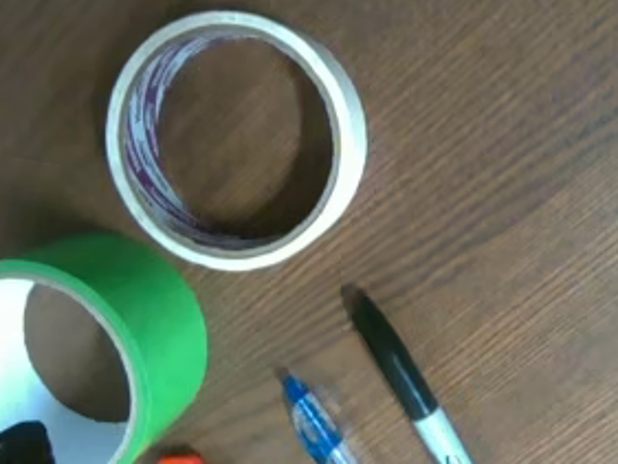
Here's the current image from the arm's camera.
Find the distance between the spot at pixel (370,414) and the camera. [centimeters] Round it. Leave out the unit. 29
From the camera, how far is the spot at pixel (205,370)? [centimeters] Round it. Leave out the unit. 30
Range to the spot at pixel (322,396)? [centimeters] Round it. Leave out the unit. 29
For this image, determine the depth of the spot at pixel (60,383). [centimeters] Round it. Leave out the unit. 32
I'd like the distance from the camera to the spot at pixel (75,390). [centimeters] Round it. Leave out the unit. 32
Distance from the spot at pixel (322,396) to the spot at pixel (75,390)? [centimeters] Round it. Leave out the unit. 11
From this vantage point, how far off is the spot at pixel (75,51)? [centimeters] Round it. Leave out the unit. 29
